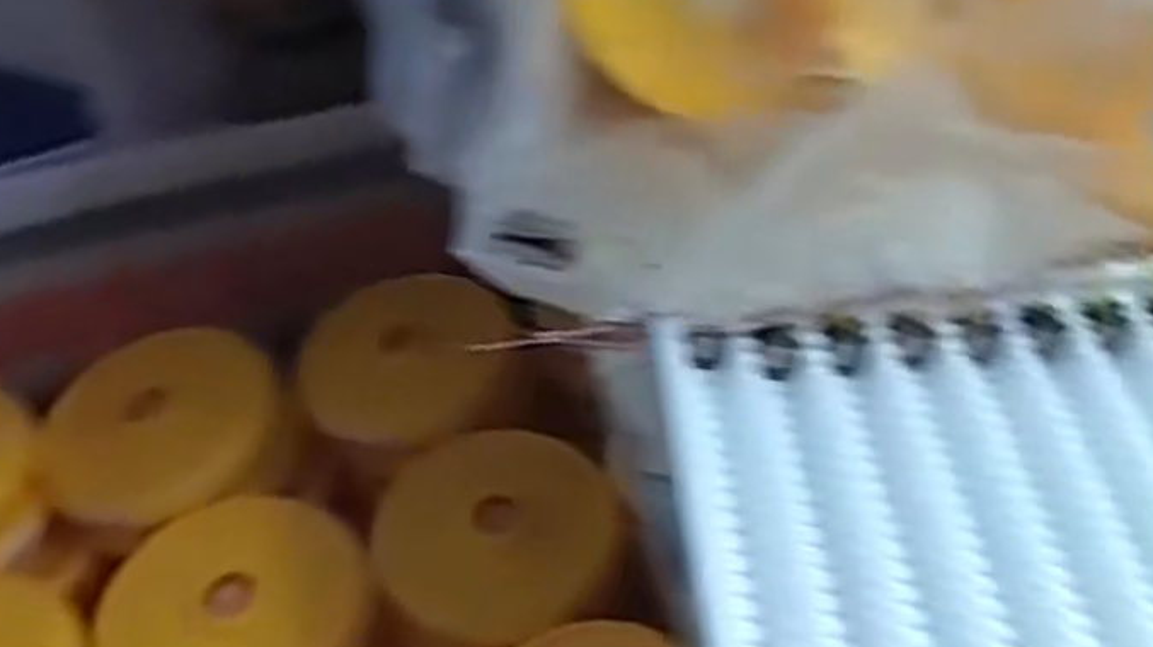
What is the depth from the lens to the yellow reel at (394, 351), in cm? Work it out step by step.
Edges: (295, 366), (517, 366)
Physical size parallel to the image plane ≈ 18.8 cm
Size in the image = 517 − 295 = 222 px
Focal length ≈ 1130 px
Depth = focal length × physical size ÷ size in the image = 1130 × 18.8 ÷ 222 = 95.7 cm
